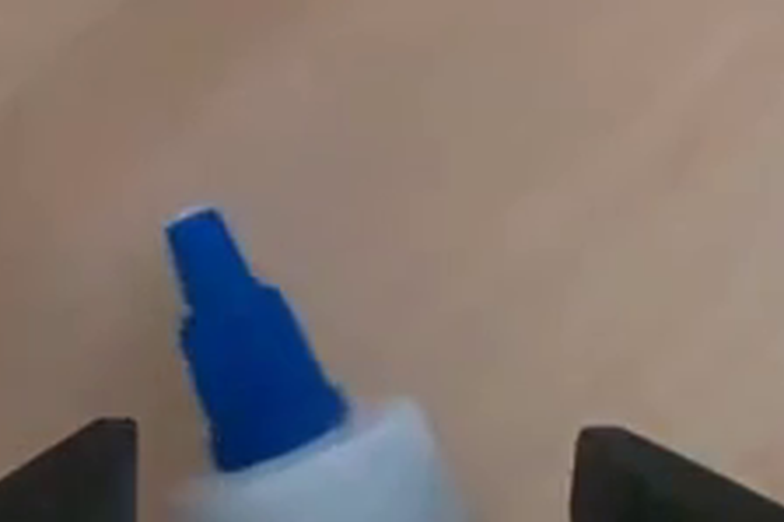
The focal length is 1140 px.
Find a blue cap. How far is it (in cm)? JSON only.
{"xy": [274, 404], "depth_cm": 10.8}
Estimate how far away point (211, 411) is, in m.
0.11
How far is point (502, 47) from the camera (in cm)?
14.2
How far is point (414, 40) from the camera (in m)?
0.14
